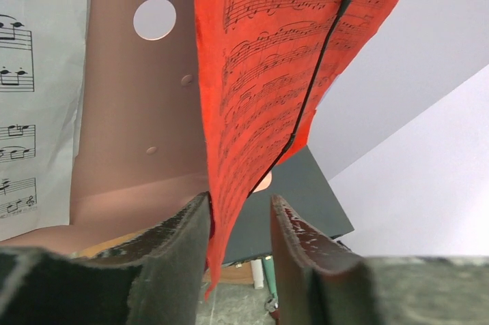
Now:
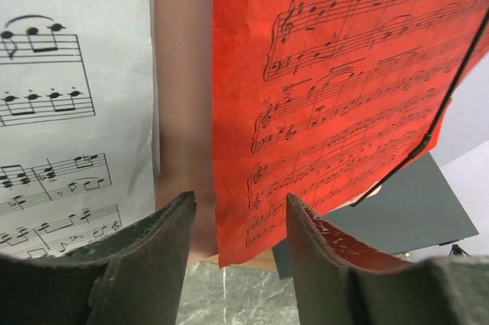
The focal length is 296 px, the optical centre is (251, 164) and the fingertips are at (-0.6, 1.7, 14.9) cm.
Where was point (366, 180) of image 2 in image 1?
[258, 174]
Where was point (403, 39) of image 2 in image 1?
[275, 69]
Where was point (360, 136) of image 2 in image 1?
[256, 141]
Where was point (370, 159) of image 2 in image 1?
[262, 157]
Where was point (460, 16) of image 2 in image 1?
[309, 54]
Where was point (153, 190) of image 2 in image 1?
[71, 166]
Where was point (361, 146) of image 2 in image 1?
[257, 148]
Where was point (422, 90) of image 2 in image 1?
[293, 104]
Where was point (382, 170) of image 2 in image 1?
[269, 166]
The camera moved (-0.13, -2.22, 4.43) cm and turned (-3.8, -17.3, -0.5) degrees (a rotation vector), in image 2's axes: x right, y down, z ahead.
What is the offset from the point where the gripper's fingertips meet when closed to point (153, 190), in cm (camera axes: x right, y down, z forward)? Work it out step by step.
Match in image 1: (71, 166)
Lens distortion: small
With the camera's turn undone = (71, 166) rotated by (3.8, 17.3, 0.5) degrees = (177, 146)
Parallax in y = 146 - 190 = -44 px
Pixels from centre = 146 - 164 = -18 px
Depth = (focal length * move down - pixels from centre * move ahead) / parallax = (296 * (-2.22) - (-18) * 4.43) / (-44) = (-657.12 - (-79.74)) / (-44) = -577.38 / (-44) = 13.1 cm
Right of the camera = (x - centre x) * depth / focal length = (153 - 251) * 13.1 / 296 = -4.3 cm
Down from the camera = (y - centre y) * depth / focal length = (190 - 164) * 13.1 / 296 = 1.2 cm
Offset = (right, down, depth) - fingertips = (-4.3, 1.2, 13.1) - (-0.6, 1.7, 14.9) = (-3.7, -0.5, -1.8) cm
Between the fingers? maybe
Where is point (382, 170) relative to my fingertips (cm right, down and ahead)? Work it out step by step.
Match in image 1: (269, 166)
Lens distortion: small
With the camera's turn undone = (269, 166) rotated by (3.8, 17.3, 0.5) degrees = (364, 146)
Parallax in y = 146 - 170 = -24 px
Pixels from centre = 146 - 164 = -18 px
Depth = (focal length * move down - pixels from centre * move ahead) / parallax = (296 * (-2.22) - (-18) * 4.43) / (-24) = (-657.12 - (-79.74)) / (-24) = -577.38 / (-24) = 24.1 cm
Right of the camera = (x - centre x) * depth / focal length = (382 - 251) * 24.1 / 296 = 10.7 cm
Down from the camera = (y - centre y) * depth / focal length = (170 - 164) * 24.1 / 296 = 0.5 cm
Offset = (right, down, depth) - fingertips = (10.7, 0.5, 24.1) - (-0.6, 1.7, 14.9) = (11.3, -1.2, 9.2) cm
Between the fingers? no
